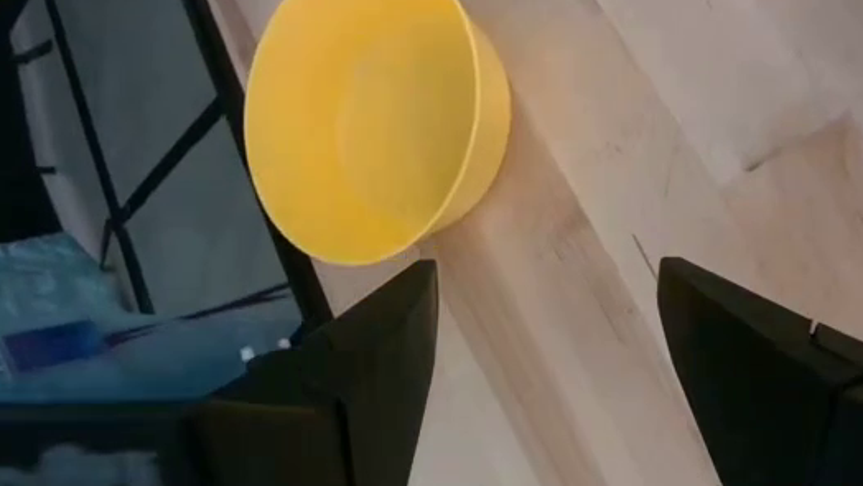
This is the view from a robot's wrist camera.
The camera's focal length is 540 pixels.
Prompt: pointing at the yellow mini bowl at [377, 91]: required horizontal and vertical move
I need it in centimeters. Number only. Count right and up as positive.
Response: [-7.3, 1.6]

Prompt: What is the remaining forward travel for the fingers to reach the yellow mini bowl? I need it in centimeters. Number only.
Response: 15.7

